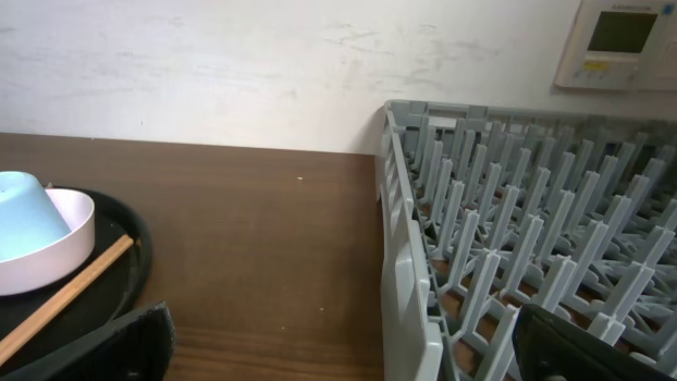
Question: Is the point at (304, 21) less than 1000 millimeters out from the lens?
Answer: yes

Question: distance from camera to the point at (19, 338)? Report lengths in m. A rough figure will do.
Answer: 0.26 meters

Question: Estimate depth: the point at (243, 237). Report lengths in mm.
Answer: 403 millimeters

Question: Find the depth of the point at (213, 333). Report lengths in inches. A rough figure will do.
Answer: 11 inches

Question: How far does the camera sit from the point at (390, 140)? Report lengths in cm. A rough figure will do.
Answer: 43 centimeters

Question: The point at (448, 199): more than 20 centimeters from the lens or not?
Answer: yes

